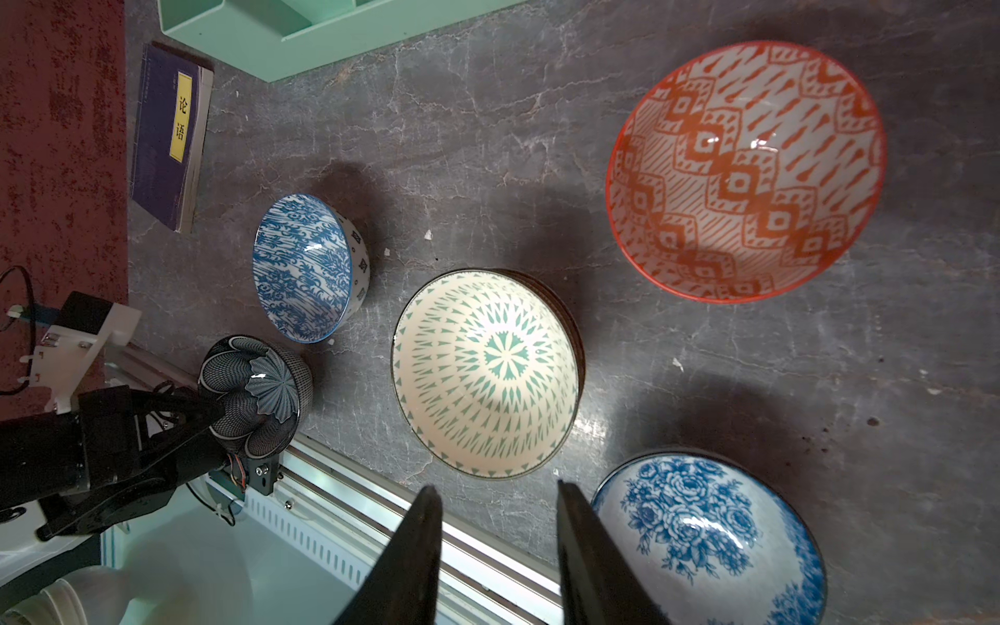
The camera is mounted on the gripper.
Relative to the gripper, how far over to the left or right is the orange-red bowl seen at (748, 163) (centimeters)? Roughly is fine. 15cm right
In the eye-in-hand camera, how far vertically is the orange-red bowl from the gripper's approach line (centimeters)? Roughly is fine. 7cm up
how far forward along the gripper's pointing direction is the orange-red bowl relative to the finger tips
[centimeters] Roughly is fine. 16cm
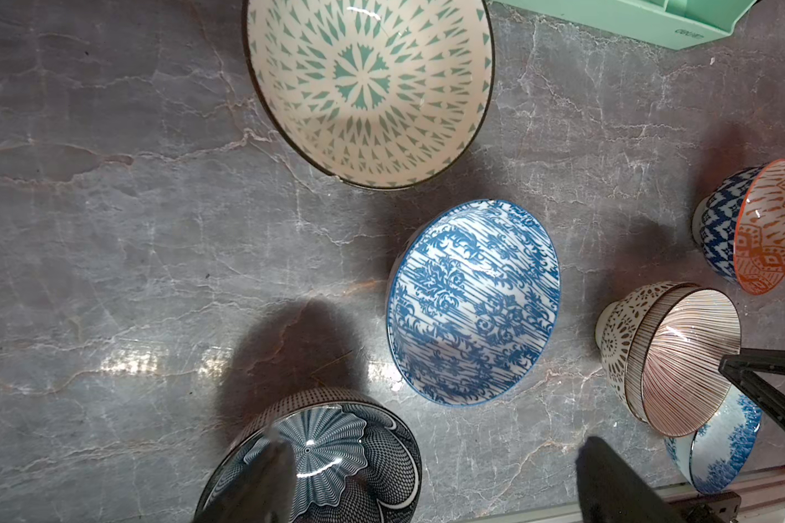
Relative to the gripper, how far over to the left or right is the blue-white bowl seen at (473, 293) (centimeters)? Roughly is fine. 3cm right
how far forward along the gripper's pointing direction is the blue-white bowl seen at (473, 293) relative to the finger tips
[centimeters] Roughly is fine. 16cm
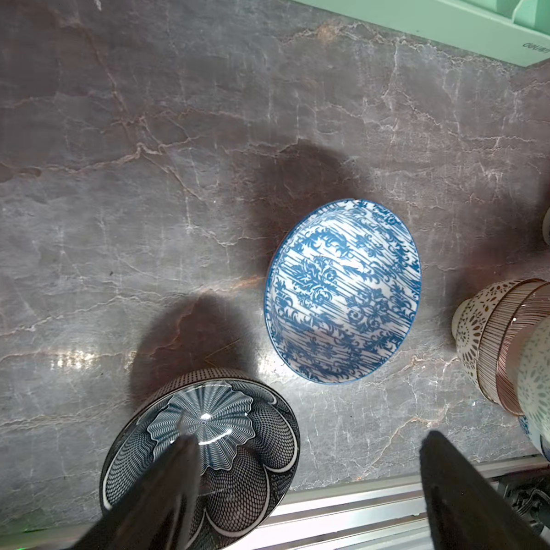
Relative to the gripper, how far over to the left or right is the blue-white bowl seen at (344, 283) (centimeters)? Roughly is fine. 3cm right
how far forward along the gripper's pointing direction is the blue-white bowl seen at (344, 283) relative to the finger tips
[centimeters] Roughly is fine. 16cm
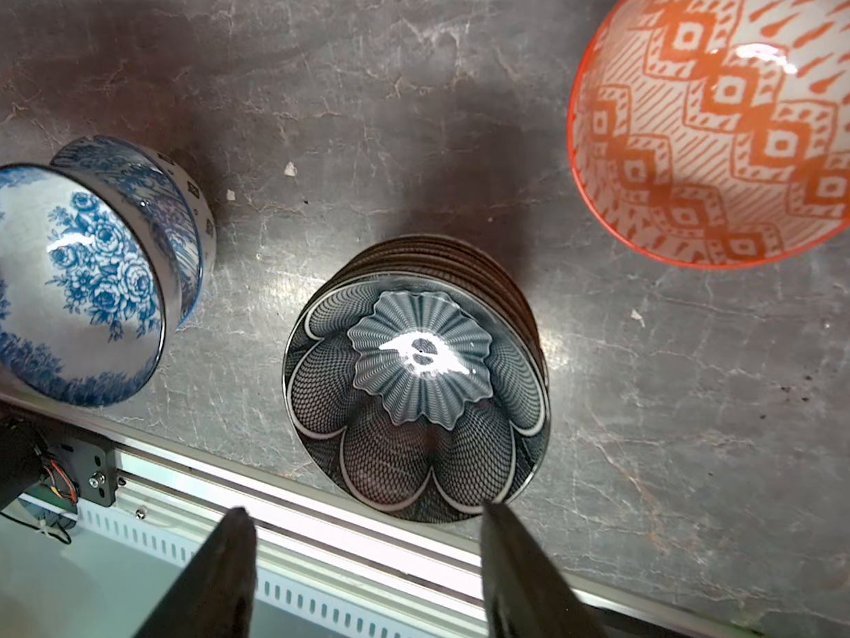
Relative to the gripper, how far over to the left or right is the orange bowl seen at (759, 88) (centimeters)? Roughly is fine. 17cm right
how far forward along the gripper's pointing direction is the orange bowl seen at (759, 88) relative to the finger tips
[centimeters] Roughly is fine. 16cm
